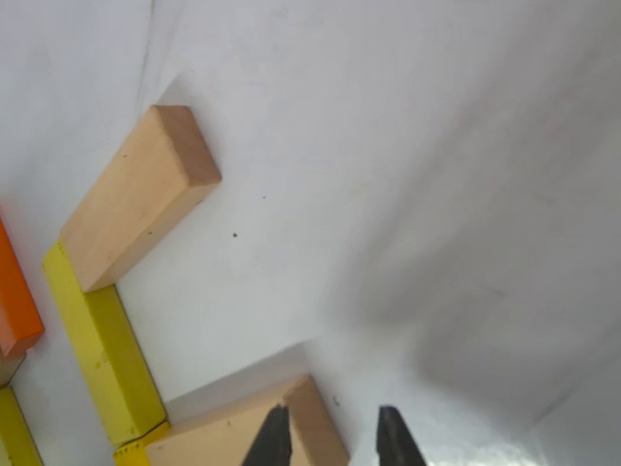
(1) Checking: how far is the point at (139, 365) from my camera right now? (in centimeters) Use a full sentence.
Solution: In camera coordinates, the point at (139, 365) has a depth of 17.3 centimeters.
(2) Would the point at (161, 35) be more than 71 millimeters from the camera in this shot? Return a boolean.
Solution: True
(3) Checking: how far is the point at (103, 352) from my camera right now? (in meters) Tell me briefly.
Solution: The point at (103, 352) sits 0.167 meters from the camera.
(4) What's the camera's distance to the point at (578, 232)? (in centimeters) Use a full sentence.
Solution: From where the picture was taken, the point at (578, 232) is about 7.4 centimeters away.
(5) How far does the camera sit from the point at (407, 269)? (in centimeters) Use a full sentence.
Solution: In camera coordinates, the point at (407, 269) has a depth of 9.6 centimeters.
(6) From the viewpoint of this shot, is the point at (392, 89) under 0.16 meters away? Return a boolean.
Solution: True
